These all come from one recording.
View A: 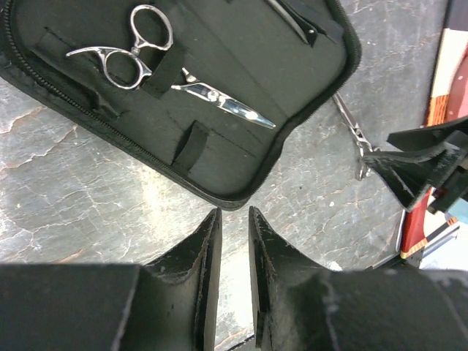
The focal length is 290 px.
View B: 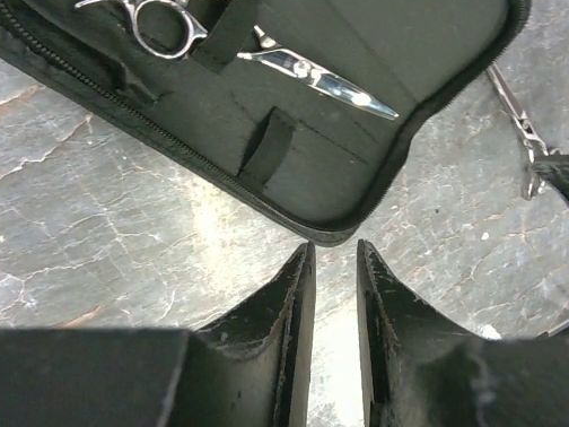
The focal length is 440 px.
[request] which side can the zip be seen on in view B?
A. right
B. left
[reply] B
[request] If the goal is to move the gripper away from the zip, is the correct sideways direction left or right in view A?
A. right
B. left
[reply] A
